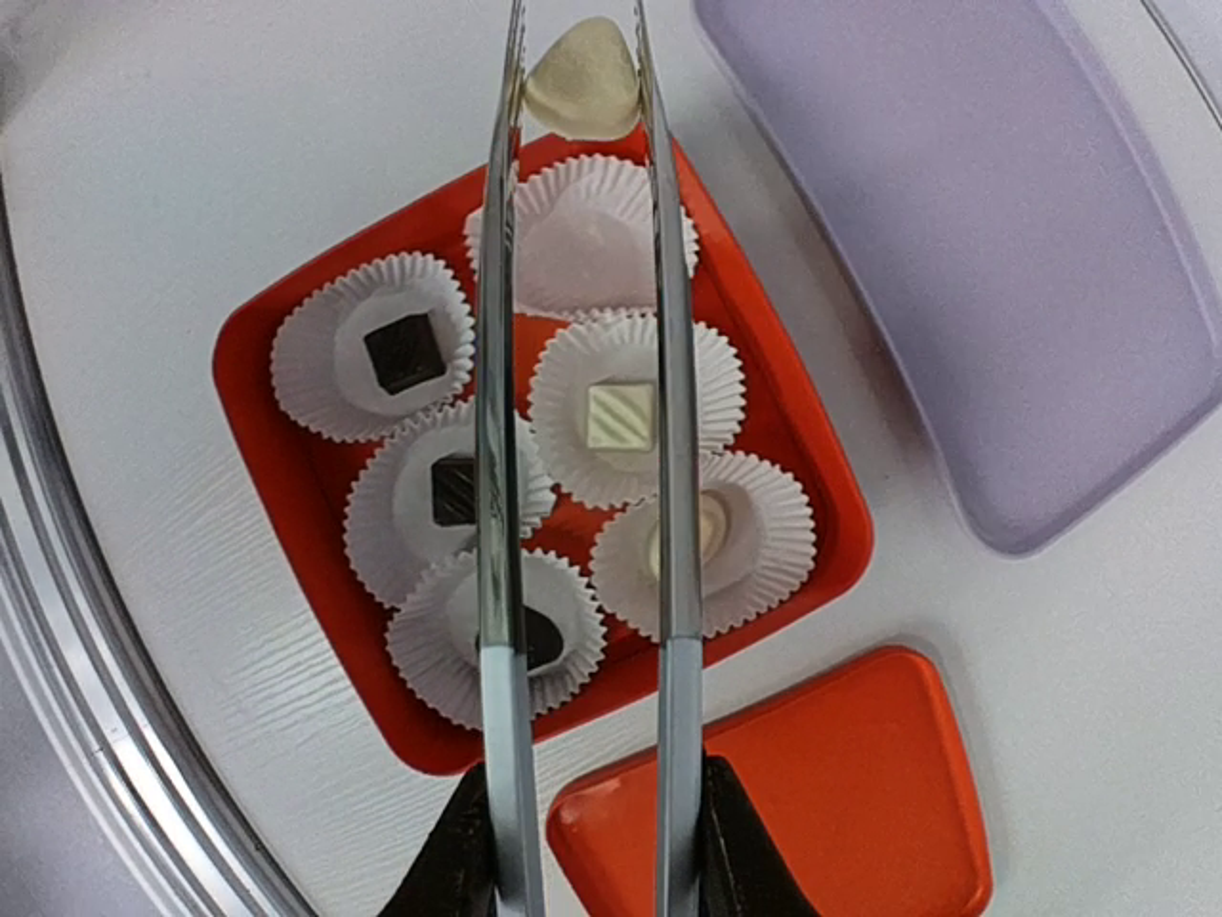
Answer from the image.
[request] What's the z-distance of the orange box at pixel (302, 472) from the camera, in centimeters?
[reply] 24.6 centimeters
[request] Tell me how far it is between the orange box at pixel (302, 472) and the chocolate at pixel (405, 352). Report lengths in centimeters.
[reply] 6.4 centimeters
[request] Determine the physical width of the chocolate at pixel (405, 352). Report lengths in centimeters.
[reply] 2.7 centimeters
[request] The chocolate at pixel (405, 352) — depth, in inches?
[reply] 9.7 inches
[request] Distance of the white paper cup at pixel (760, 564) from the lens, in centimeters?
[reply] 24.7 centimeters
